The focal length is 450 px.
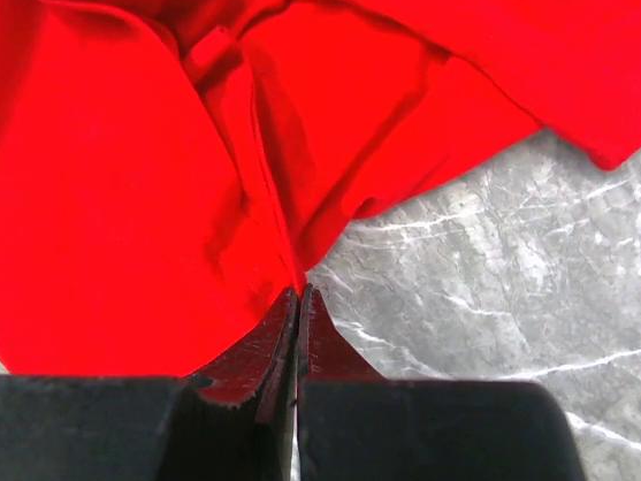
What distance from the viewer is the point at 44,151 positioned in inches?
7.33

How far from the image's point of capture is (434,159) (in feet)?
0.54

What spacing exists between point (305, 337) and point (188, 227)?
3.91 inches

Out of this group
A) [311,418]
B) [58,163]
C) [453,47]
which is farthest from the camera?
[58,163]

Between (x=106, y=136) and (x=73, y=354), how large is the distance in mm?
97

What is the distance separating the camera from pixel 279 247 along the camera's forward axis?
0.17m

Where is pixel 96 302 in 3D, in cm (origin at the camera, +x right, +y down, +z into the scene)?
(-9.8, 2.7, 19.5)

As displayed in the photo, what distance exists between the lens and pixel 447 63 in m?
0.16

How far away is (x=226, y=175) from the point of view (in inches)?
6.74

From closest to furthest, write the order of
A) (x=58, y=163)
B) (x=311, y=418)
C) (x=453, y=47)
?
(x=311, y=418), (x=453, y=47), (x=58, y=163)

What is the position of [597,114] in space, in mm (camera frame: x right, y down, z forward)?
(101, -46, 165)

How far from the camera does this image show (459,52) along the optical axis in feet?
0.52

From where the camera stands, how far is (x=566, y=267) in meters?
0.20

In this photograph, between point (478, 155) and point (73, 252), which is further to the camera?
point (73, 252)

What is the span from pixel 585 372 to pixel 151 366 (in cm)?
19.4

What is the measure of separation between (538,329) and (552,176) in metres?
0.07

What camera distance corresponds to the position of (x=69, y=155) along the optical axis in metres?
0.19

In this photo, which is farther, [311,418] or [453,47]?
[453,47]

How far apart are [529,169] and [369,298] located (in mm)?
87

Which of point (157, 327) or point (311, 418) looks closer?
point (311, 418)

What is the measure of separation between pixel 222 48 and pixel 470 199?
0.381 ft

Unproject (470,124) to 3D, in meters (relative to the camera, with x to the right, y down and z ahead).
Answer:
(0.054, -0.042, 0.164)

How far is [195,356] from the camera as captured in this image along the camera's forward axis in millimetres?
195
